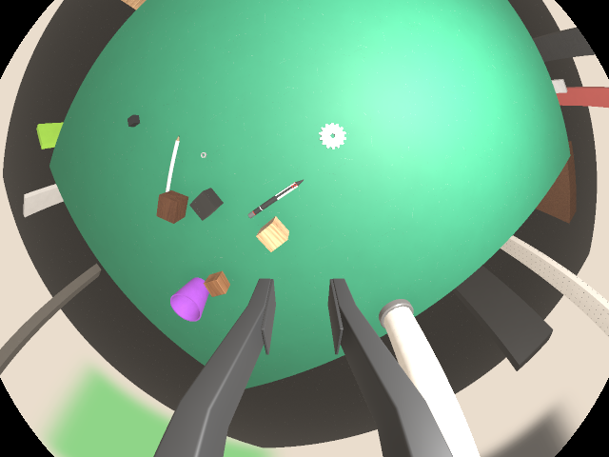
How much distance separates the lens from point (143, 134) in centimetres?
32.2

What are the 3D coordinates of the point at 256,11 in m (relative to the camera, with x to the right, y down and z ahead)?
(-0.092, -0.414, 0.243)

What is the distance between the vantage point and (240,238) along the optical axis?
401 millimetres

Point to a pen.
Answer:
(274,198)

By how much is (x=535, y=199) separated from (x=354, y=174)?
614mm

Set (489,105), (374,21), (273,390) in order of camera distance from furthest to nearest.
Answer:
(273,390), (489,105), (374,21)

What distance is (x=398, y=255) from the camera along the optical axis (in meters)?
0.413

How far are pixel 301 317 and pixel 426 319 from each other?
151.9 cm

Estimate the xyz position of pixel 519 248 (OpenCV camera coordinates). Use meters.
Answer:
(1.299, 0.124, 0.799)

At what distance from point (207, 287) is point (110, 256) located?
361mm

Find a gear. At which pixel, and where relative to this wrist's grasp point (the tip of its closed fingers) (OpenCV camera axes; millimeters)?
(334,131), offset (52, -203, 194)

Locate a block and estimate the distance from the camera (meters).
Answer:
[273,234], 0.355 meters

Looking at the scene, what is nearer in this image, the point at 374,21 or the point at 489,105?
the point at 374,21

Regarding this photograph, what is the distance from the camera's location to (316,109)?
1.049ft

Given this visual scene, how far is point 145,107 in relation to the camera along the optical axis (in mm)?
301

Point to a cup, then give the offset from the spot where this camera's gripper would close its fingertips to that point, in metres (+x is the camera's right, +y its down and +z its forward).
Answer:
[186, 305], offset (-0.267, 0.133, 0.274)

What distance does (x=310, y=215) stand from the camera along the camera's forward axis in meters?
0.384

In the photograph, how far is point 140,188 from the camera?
36.2cm

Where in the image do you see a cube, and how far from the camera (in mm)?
(217, 284), 395 mm

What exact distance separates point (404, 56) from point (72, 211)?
974 mm

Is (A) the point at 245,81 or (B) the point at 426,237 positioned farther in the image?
(B) the point at 426,237

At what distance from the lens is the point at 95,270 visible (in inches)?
49.20
